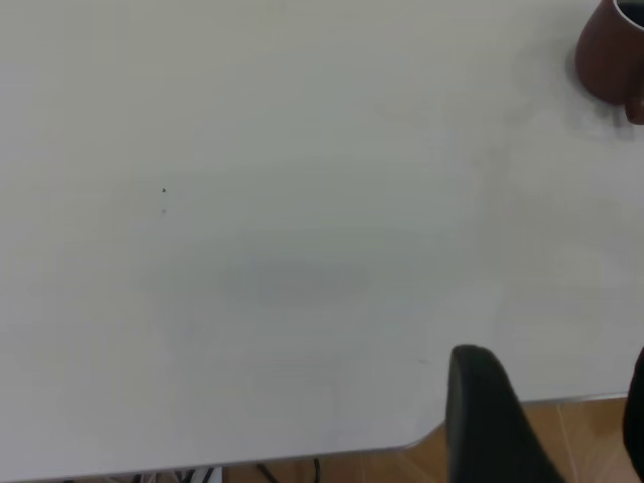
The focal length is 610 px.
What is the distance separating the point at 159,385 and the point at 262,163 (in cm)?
21.1

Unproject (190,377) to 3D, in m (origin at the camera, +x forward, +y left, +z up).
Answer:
(0.474, 0.106, -0.099)

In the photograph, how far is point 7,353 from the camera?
484 millimetres

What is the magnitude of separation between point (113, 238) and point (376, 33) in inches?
12.73

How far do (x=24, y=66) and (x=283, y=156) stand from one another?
0.901 feet

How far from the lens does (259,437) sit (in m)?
0.455

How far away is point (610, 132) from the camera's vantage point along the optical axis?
565 mm

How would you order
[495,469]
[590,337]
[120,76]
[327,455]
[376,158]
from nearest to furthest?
[495,469]
[327,455]
[590,337]
[376,158]
[120,76]

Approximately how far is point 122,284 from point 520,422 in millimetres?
458

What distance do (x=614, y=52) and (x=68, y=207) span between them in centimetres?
48.9

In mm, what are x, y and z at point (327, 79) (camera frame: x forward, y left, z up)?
(595, 1, 163)

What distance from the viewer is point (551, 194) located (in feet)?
1.766

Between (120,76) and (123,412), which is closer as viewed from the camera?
(123,412)

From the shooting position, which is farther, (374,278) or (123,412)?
(374,278)

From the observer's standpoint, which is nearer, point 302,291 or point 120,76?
point 302,291

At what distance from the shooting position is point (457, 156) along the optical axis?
55.6 centimetres

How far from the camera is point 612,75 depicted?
21.74 inches

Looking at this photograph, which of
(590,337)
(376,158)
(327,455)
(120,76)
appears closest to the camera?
(327,455)

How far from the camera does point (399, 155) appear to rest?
0.557 m

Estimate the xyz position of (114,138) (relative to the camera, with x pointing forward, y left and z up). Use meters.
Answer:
(0.568, 0.196, 0.101)

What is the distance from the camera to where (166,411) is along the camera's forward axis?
18.25 inches

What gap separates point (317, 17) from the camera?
2.063 feet

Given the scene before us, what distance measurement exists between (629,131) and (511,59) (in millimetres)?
128
